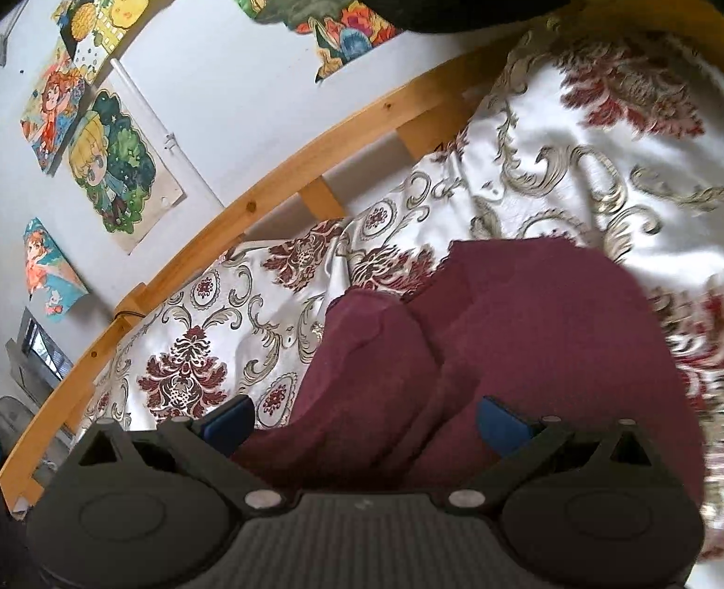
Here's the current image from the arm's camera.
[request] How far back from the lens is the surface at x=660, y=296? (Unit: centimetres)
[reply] around 15.2 cm
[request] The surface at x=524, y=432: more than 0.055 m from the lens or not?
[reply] yes
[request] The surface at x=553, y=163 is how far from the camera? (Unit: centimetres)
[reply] around 26.9 cm
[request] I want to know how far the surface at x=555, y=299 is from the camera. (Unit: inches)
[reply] around 7.7 in
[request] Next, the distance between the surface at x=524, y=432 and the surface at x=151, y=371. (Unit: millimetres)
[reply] around 544 mm
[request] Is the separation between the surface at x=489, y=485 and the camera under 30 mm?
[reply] no
